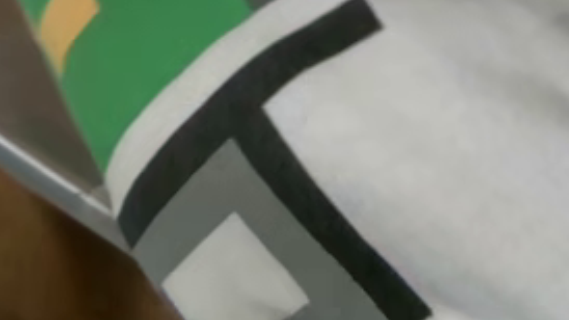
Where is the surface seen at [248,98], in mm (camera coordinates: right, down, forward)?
(-5, -8, 87)

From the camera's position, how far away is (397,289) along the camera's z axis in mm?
83

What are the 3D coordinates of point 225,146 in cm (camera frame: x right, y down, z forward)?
(-0.8, -0.2, 8.7)

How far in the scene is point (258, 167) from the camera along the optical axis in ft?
0.281

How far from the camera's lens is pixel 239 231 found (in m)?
0.087

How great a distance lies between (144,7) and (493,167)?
52 mm

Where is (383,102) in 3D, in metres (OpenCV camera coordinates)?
(0.013, -0.007, 0.086)

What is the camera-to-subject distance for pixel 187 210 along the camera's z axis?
3.50 inches

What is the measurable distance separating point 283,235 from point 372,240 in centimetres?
1.1

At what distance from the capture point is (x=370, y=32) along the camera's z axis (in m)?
0.090

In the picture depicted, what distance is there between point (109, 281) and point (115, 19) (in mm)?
239

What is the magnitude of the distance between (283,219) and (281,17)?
27mm

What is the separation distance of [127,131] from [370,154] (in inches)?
1.31

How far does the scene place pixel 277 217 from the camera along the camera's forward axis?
85 millimetres

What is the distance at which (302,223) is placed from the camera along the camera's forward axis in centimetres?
8.4

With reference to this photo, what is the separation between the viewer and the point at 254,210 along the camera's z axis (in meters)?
0.086

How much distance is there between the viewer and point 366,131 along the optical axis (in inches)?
3.34
